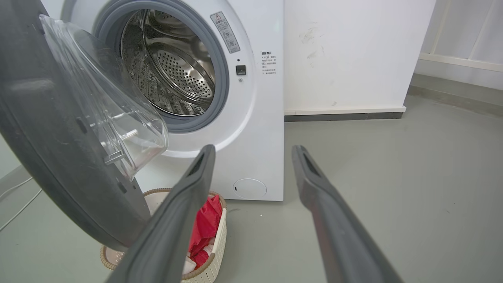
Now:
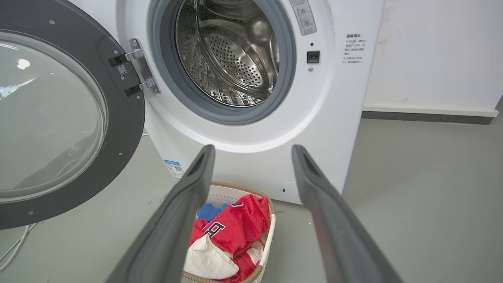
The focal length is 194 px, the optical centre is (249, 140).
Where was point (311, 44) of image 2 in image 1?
[238, 60]
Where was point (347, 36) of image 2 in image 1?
[262, 53]
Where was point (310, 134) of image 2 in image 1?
[247, 137]
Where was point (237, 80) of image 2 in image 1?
[188, 93]
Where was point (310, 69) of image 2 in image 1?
[240, 80]
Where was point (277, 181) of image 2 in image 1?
[228, 180]
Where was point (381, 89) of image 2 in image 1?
[315, 96]
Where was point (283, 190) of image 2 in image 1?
[235, 188]
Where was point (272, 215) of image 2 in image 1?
[223, 210]
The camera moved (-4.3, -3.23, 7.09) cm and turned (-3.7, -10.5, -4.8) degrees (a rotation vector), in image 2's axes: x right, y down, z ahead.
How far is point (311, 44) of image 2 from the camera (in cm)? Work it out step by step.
Same point in image 1: (238, 60)
Lens distortion: small
Corrected for the turn = (238, 60) rotated by (3.7, 10.5, 4.8) degrees = (281, 45)
Shift in x = 281 - 311 = -30 px
Pixels from centre = 281 - 249 = 32 px
Depth = (focal length · move right - pixels from centre · move ahead) / shift = (194 · (-4.3) - 32 · 7.09) / (-30) = (-834.2 - 226.88) / (-30) = -1061.08 / (-30) = 35.4 cm
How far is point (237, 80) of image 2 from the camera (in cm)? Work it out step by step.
Same point in image 1: (188, 93)
Lens distortion: small
Corrected for the turn = (188, 93) rotated by (3.7, 10.5, 4.8) degrees = (229, 78)
Shift in x = 229 - 237 = -8 px, too small to triangulate
Estimated depth ≈ 84.1 cm
